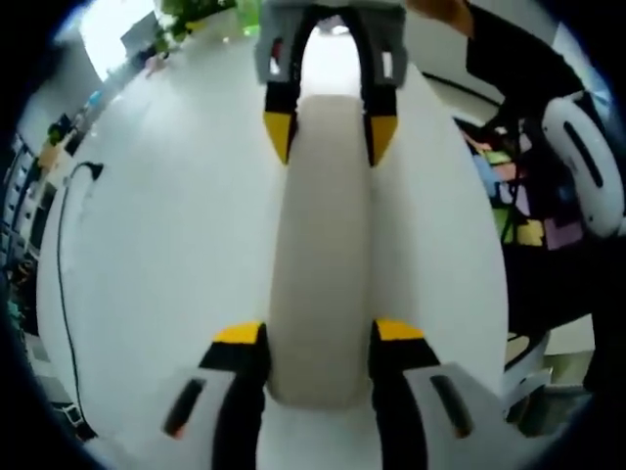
<question>Answer this for the image: the point at (335, 352) closer to the camera than the point at (244, 104)?</question>
<answer>yes</answer>
<question>Find the depth of the point at (476, 290).</question>
<answer>128 mm</answer>
<question>Is distance camera to the point at (238, 107) smaller than 93 mm?</question>
<answer>no</answer>
<question>Let me know the depth of the point at (327, 84).</question>
<answer>227 mm</answer>
<question>Say how far the point at (238, 107) is from the point at (413, 164).</question>
<answer>220 mm</answer>
<question>Depth check: which is nearer the camera, the point at (235, 118) or the point at (413, 164)?</question>
<answer>the point at (413, 164)</answer>
